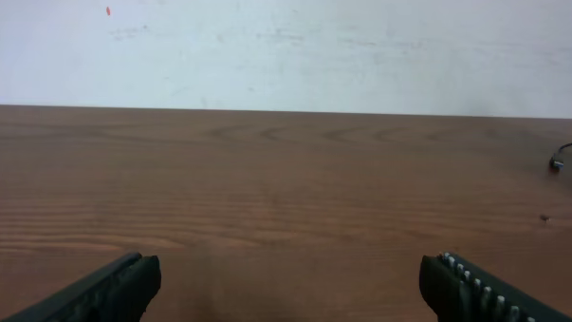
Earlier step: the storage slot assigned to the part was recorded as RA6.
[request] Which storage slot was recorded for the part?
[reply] RA6
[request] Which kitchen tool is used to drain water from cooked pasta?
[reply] A colander
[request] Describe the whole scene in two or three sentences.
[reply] A brown surface with visible wood grain fills most of the view, and a whitish area with faint marks and a small red spot runs along the top. Two black gripper fingers reach in from the lower left and lower right corners. At the right edge there is a small dark object that looks like the end of a cable, with a small dark spot below it.
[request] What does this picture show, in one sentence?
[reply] A mostly bare brown wood-grain surface in front of a pale, scuffed background, with two dark gripper fingers at the bottom corners.
[request] If I'm looking through this camera, how far away is the spot at 380,188?
[reply] 420 millimeters
